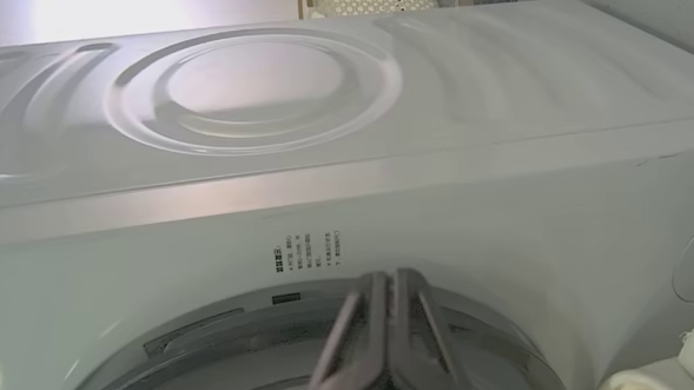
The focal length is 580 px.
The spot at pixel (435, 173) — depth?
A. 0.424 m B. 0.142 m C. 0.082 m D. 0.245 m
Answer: A. 0.424 m
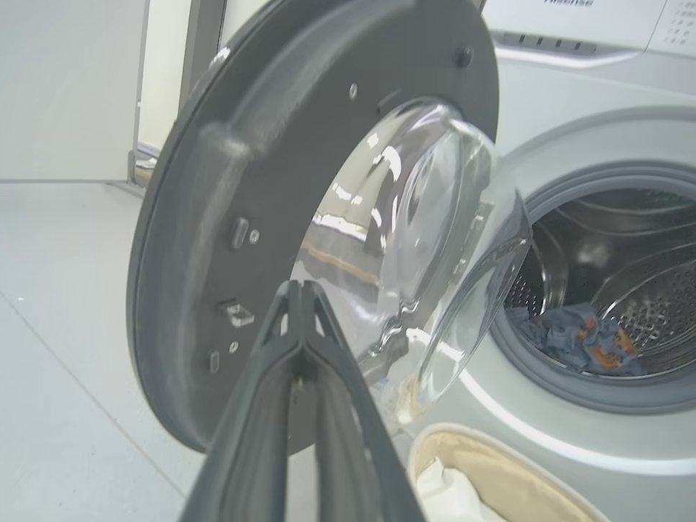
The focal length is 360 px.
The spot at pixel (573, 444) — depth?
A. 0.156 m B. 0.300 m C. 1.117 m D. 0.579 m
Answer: D. 0.579 m
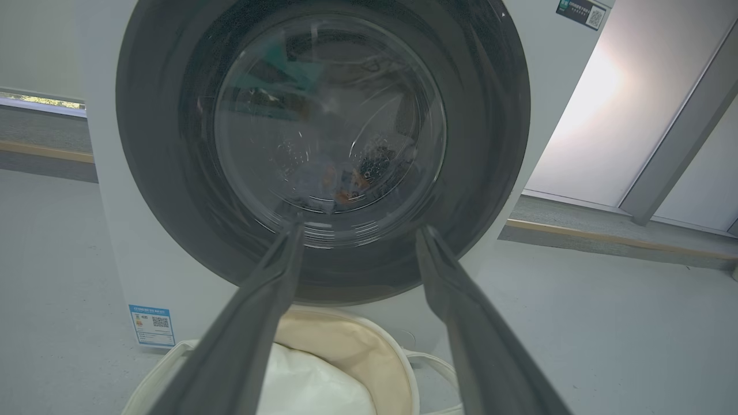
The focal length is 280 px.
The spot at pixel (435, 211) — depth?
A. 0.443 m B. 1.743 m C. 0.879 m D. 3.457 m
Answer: A. 0.443 m
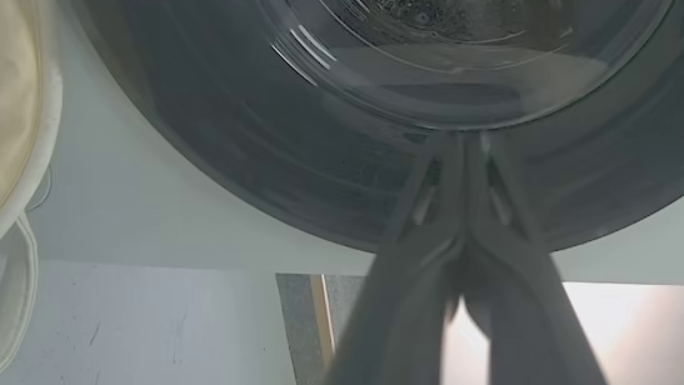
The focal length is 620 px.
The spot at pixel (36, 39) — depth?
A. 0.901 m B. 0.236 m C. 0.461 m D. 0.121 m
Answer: C. 0.461 m
